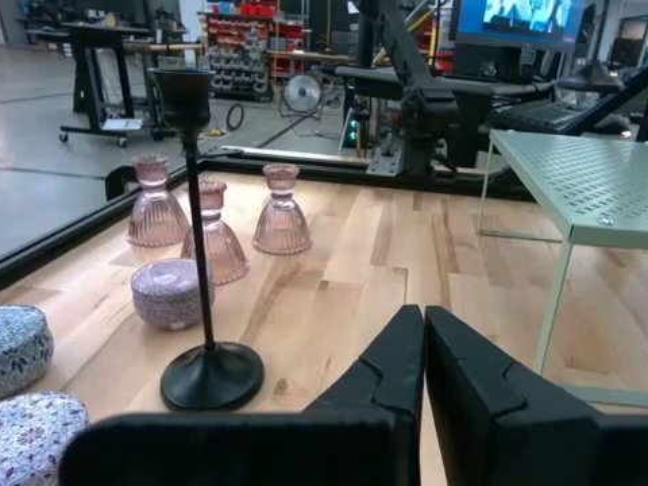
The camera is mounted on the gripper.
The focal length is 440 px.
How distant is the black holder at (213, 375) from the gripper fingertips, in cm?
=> The gap from the gripper tips to the black holder at (213, 375) is around 22.6 centimetres.
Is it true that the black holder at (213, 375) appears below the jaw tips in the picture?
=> Yes.
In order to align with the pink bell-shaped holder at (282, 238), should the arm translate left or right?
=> To reach the pink bell-shaped holder at (282, 238), the hand has to go left.
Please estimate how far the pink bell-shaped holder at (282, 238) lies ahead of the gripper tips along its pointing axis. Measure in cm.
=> Looking down the gripper's axis, the fingertips are behind the pink bell-shaped holder at (282, 238) by 35.7 centimetres.
